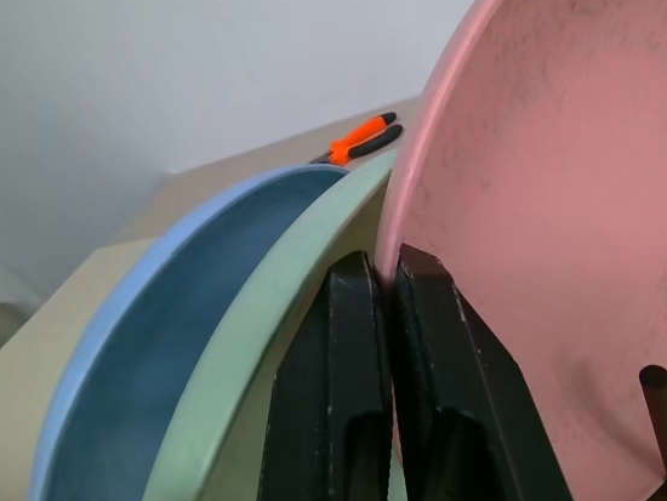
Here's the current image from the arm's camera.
**How much farther away does the pink plate near x=581, y=186 sit than the green plate near x=255, y=356? No need to be exact.**
About 50mm

**How far is the green plate near x=255, y=356 from the pink plate near x=581, y=186? No need to be exact.**
About 103mm

**From the camera's point of view, which is nearer: pixel x=165, y=482 or pixel x=494, y=248?**
Pixel x=165, y=482

**Is the camera more than 210mm away from pixel x=341, y=257? (Y/N)**
N

**Could you estimate how far pixel x=560, y=165 is from the camera? No need to be exact.**
About 126mm

